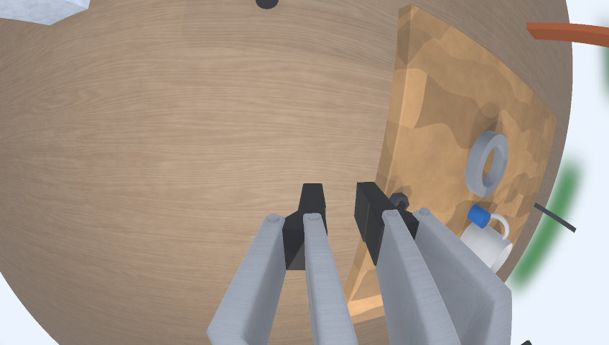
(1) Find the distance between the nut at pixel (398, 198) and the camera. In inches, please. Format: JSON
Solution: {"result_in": 9.9}
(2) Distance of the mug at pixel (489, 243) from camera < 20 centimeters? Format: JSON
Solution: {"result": false}
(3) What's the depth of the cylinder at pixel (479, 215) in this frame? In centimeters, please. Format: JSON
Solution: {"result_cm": 30.2}
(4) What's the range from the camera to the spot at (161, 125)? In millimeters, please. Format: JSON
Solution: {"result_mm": 744}
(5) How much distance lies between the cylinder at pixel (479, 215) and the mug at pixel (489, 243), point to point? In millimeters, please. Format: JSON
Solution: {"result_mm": 59}
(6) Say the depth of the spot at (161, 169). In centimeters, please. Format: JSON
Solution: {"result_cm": 80.4}
